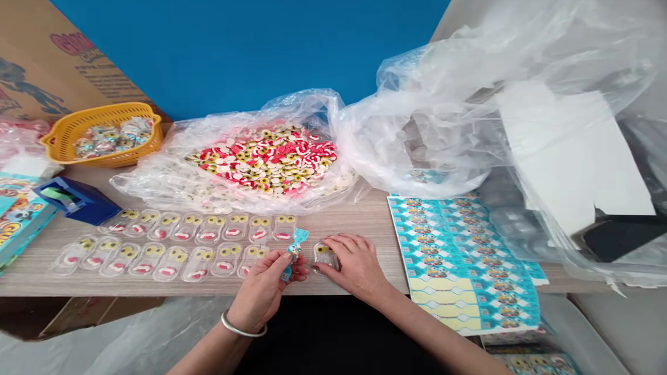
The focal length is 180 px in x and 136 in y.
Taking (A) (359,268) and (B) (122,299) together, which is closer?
(A) (359,268)

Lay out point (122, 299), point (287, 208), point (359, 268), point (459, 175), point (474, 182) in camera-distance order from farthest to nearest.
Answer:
point (122, 299) → point (459, 175) → point (474, 182) → point (287, 208) → point (359, 268)

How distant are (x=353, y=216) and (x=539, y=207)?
29.8cm

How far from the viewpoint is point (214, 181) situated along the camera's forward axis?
0.40m

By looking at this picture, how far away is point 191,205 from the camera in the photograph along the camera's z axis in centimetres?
37.9

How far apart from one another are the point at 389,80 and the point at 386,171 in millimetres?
260

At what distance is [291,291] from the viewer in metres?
0.31

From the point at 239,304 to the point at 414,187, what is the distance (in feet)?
1.26

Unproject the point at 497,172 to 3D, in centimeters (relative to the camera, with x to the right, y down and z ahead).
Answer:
(34.2, -4.1, 42.9)

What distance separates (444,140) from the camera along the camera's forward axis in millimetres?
449

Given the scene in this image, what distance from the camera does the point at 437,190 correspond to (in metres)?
0.39

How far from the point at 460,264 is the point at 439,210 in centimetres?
14.6

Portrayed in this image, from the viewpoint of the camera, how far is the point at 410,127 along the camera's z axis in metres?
0.53

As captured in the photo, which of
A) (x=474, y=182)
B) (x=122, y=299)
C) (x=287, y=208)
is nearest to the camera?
(x=287, y=208)

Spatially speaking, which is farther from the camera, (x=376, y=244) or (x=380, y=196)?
(x=380, y=196)

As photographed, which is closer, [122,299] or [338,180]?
[338,180]

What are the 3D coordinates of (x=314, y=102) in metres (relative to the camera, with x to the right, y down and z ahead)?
(-0.047, -0.255, 0.421)

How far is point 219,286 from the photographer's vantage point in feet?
1.00

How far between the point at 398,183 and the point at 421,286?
0.851 ft

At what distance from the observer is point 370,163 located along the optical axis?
36.1 centimetres

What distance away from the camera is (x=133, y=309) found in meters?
0.71

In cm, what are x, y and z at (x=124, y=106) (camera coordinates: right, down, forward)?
(-55.2, -28.5, 42.9)

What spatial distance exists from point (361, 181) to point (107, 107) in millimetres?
712
